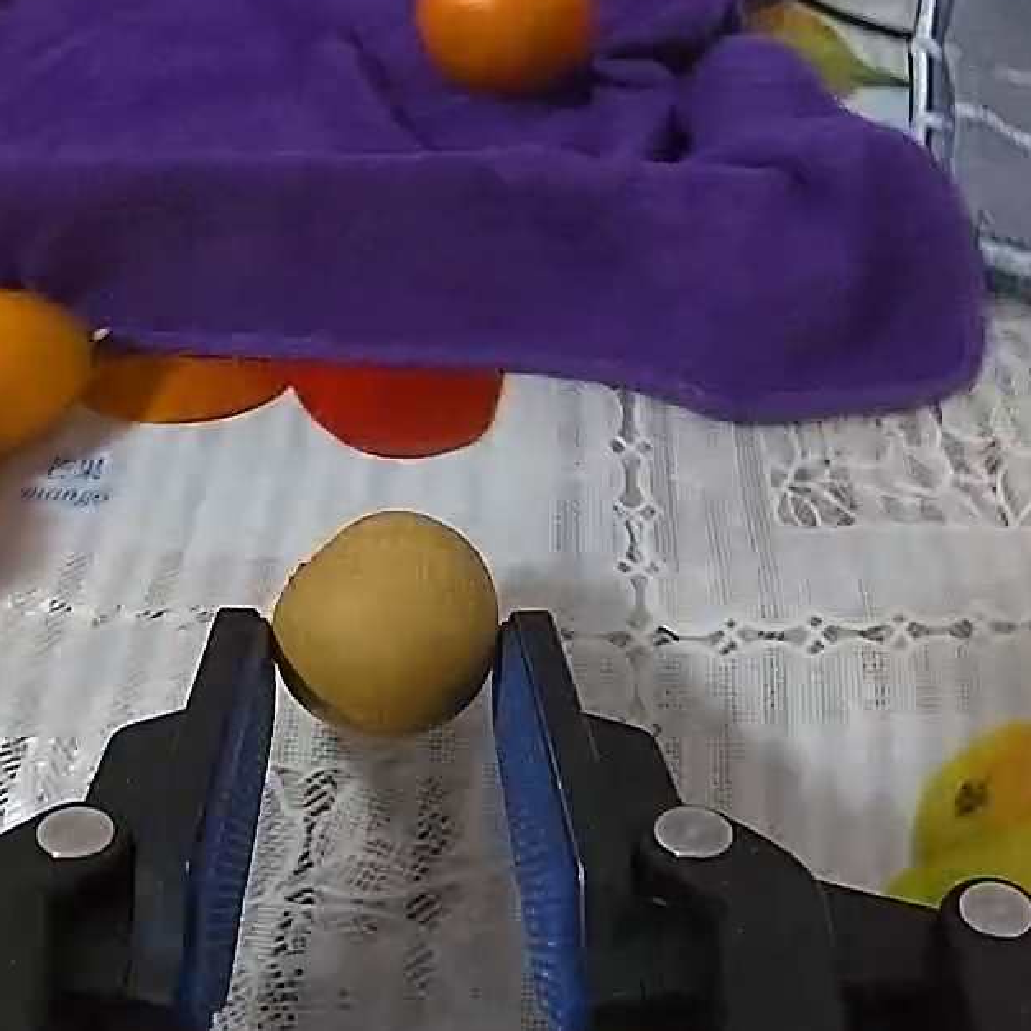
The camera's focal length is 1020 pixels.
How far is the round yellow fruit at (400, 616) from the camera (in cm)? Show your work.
Real size ≈ 2.6 cm
Endpoints: (310, 708), (470, 547)
Size in the image = sqrt((470 - 310)^2 + (708 - 547)^2) = 227 px
Depth = focal length * real size / size in the image = 1020 * 2.6 / 227 = 11.7 cm
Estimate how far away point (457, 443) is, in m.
0.175
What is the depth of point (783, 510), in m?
0.158
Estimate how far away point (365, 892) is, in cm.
12.0
